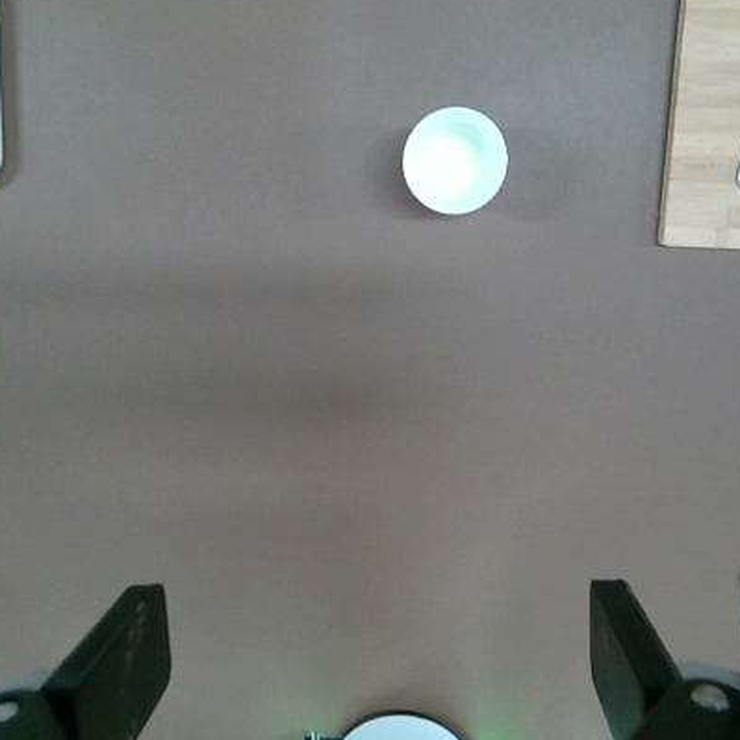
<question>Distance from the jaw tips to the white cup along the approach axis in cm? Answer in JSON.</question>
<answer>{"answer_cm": 39.7}</answer>
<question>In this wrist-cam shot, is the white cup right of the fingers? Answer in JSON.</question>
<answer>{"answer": true}</answer>
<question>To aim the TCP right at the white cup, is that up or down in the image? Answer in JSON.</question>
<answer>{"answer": "up"}</answer>
